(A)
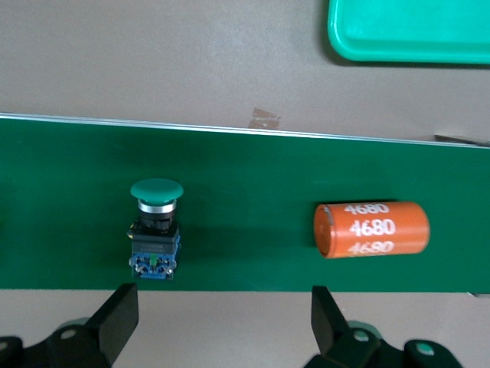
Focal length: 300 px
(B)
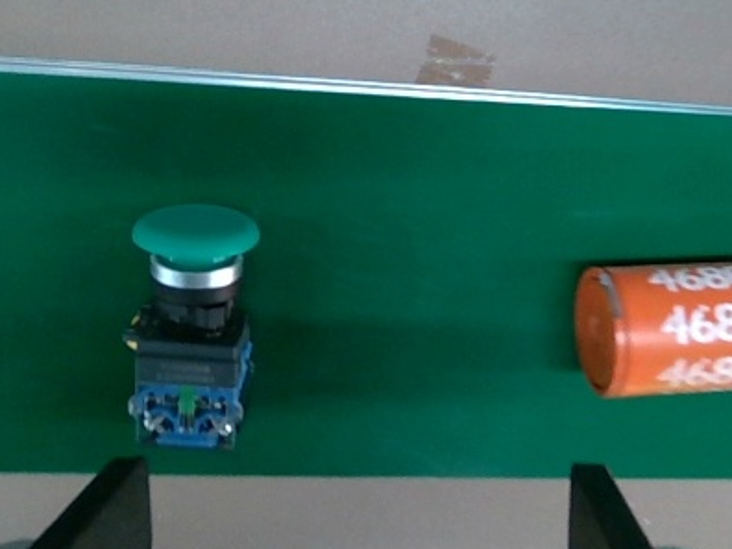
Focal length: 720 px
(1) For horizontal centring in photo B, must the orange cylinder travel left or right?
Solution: Left
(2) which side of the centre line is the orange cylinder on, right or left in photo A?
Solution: Right
